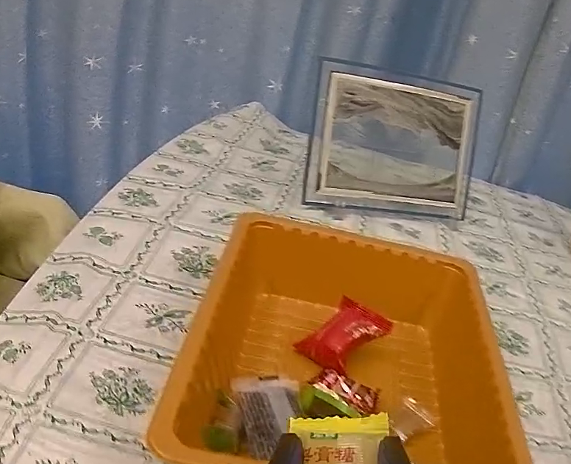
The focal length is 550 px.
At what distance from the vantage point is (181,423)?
0.272 meters

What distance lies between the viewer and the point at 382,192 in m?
0.650

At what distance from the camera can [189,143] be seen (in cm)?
74.9

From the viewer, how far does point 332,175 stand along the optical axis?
24.80 inches

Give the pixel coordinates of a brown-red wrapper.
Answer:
(346, 392)

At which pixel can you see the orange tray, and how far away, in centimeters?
(203, 320), 34.1 centimeters

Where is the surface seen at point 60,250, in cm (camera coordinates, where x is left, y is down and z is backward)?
(21.5, 1.2, -49.4)

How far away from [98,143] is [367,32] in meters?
0.526

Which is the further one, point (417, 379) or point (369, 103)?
point (369, 103)

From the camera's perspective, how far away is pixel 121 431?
325 mm

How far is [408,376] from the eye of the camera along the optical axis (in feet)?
1.367

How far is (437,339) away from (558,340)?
5.83 inches

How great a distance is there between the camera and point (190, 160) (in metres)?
0.705

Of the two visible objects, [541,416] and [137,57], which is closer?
[541,416]

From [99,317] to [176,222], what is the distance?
164 millimetres

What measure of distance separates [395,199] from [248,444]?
40.9cm

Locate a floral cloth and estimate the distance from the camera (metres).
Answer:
(100,291), 0.448 metres

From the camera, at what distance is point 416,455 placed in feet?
1.121

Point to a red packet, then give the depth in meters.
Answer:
(344, 332), 0.404 meters

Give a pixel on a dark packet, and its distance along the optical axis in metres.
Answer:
(260, 416), 0.331 metres

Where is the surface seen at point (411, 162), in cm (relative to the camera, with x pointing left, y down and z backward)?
(-15.1, -8.6, -65.3)
